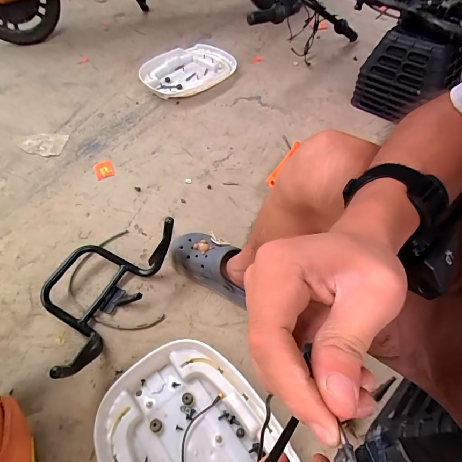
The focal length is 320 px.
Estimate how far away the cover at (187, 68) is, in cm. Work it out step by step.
Edges: (147, 87), (230, 53)
True size ≈ 35.0 cm
Apparent size = √((230 - 147)² + (87 - 53)²) = 90 px
Depth = focal length × true size / apparent size = 320 × 35.0 / 90 = 124.4 cm
